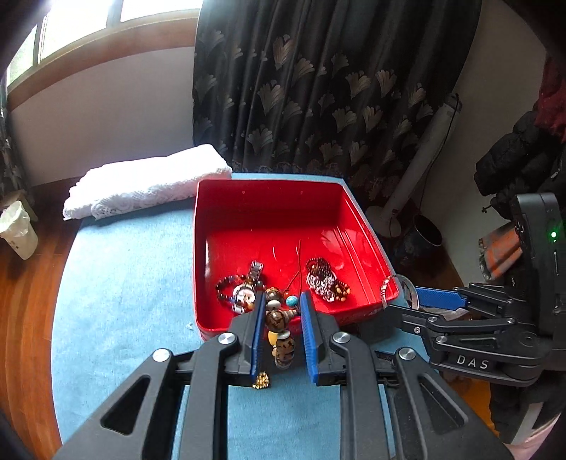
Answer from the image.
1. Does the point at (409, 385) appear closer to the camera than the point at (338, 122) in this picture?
yes
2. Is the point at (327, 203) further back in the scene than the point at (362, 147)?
no
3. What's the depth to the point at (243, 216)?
0.368 meters from the camera.
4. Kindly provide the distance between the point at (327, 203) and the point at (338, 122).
approx 0.763 meters
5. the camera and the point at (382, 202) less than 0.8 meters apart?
no
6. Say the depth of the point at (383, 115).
Estimated at 0.871 meters.
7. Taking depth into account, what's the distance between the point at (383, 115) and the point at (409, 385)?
My estimate is 1.160 meters.
